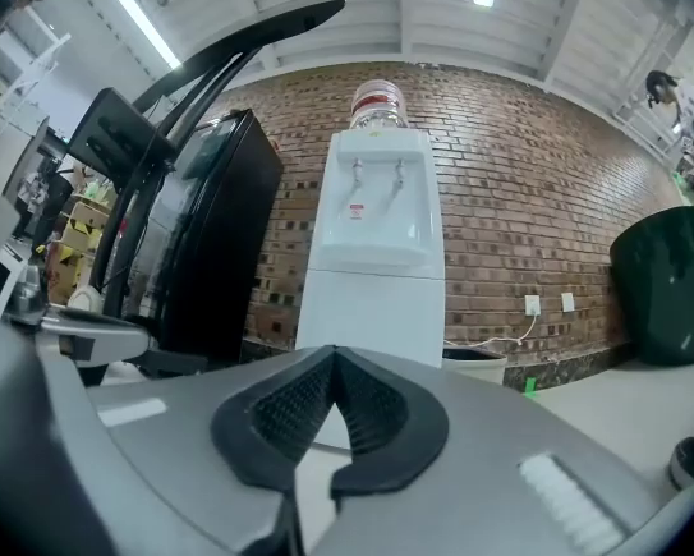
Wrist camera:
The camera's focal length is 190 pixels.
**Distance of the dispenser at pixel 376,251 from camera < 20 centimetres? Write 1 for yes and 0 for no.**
0

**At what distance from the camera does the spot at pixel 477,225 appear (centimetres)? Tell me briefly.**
The depth is 75.8 centimetres.

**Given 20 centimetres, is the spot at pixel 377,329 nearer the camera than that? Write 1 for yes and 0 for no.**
0

